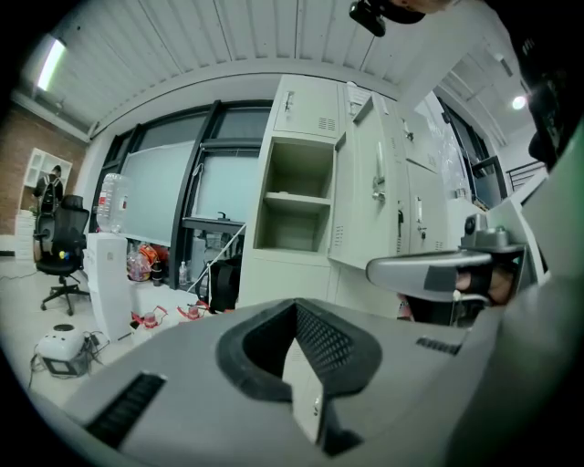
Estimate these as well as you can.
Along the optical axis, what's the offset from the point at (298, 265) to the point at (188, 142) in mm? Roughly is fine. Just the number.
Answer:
799
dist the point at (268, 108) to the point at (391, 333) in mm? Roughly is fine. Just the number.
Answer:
2053
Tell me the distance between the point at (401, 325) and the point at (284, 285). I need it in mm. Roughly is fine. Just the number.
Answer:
392
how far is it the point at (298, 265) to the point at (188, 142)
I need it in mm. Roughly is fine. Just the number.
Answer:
1902
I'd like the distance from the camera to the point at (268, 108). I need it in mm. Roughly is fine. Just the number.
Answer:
1331
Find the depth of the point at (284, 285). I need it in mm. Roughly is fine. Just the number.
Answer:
422
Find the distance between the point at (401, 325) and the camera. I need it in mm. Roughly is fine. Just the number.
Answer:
58
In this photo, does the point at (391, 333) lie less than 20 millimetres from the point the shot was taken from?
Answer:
No
